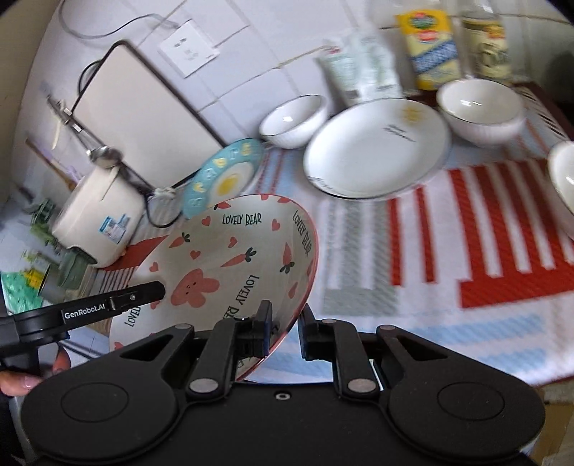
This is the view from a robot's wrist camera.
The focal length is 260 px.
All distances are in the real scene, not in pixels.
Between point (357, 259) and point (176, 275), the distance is 18.2 centimetres.
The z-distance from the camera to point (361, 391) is 5.4 centimetres.
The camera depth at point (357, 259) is 27.6 centimetres.
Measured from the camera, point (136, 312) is 19.6 centimetres away.
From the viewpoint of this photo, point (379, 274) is 25.2 centimetres away.
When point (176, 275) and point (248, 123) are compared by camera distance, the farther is point (248, 123).
